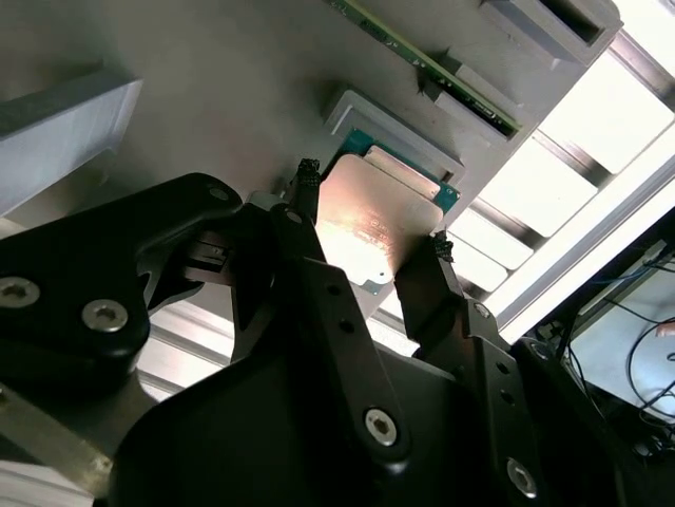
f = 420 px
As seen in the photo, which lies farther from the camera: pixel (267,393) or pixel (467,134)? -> pixel (467,134)
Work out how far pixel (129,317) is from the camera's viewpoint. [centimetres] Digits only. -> 6.6
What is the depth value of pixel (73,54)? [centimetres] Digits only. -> 15.6
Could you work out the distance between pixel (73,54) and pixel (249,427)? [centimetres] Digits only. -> 16.2
